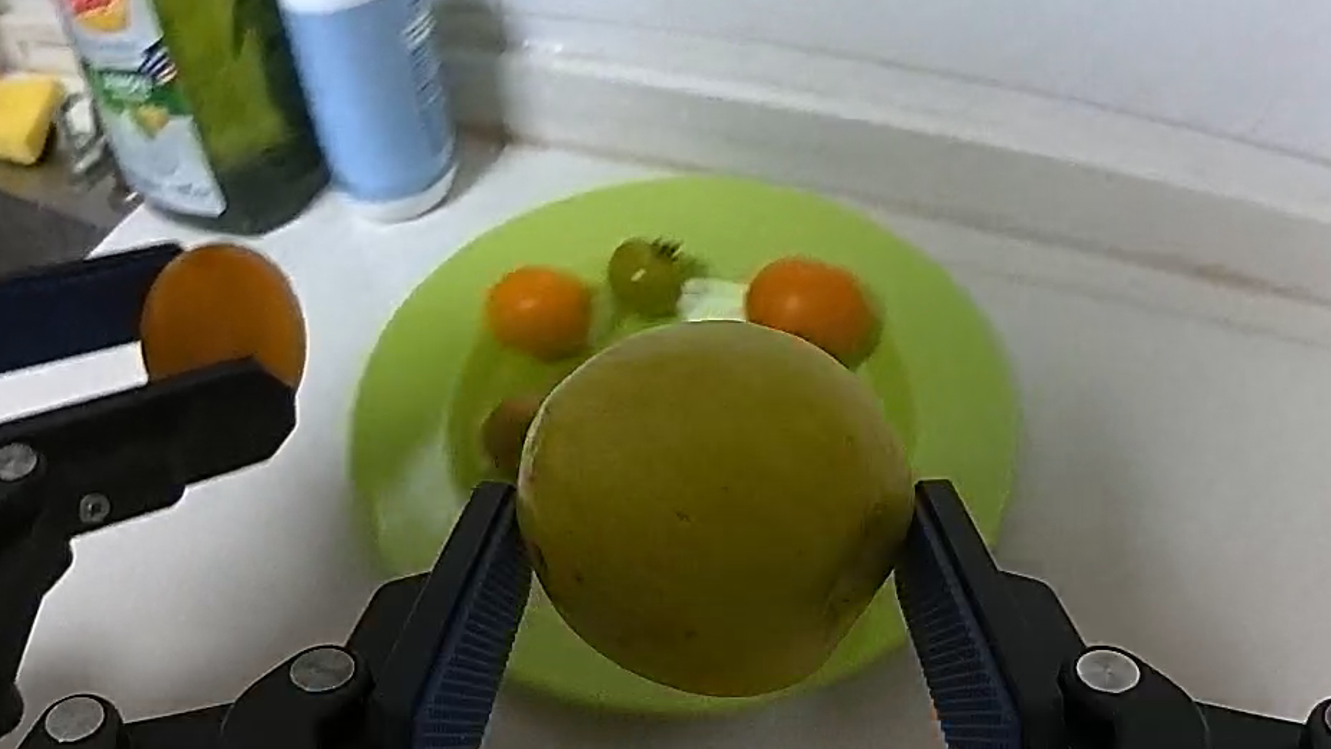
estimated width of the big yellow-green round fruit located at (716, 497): 48 millimeters
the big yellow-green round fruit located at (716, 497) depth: 94 millimeters
